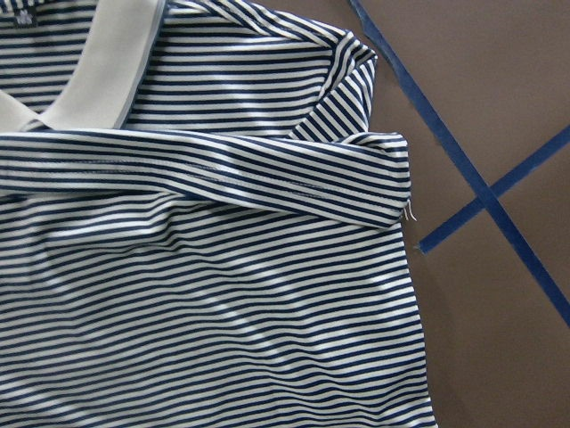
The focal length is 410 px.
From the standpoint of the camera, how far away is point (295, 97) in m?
0.275

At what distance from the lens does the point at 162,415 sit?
0.935 ft

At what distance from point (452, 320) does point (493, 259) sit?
5.2 centimetres

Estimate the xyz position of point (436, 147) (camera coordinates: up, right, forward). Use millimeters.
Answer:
(45, 104, 285)

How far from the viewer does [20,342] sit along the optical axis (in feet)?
0.922

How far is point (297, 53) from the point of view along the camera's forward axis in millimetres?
271

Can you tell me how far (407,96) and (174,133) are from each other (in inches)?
6.21

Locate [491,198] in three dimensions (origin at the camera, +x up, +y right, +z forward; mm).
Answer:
(10, 144, 290)

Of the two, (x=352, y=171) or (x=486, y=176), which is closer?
(x=352, y=171)

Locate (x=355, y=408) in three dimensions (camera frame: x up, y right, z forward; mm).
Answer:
(-136, 48, 286)

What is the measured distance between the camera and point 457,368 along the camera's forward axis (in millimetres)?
301

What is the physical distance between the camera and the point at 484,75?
281mm

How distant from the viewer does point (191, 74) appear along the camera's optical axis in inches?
10.70

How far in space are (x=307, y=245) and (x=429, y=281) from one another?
0.093 m

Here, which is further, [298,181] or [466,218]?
[466,218]

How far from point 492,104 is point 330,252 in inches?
5.95

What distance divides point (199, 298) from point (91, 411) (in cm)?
11.0

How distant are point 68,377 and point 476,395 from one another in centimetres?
29.3

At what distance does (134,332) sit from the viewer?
11.14 inches

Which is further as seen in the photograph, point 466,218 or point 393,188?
point 466,218

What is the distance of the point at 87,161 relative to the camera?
269 mm
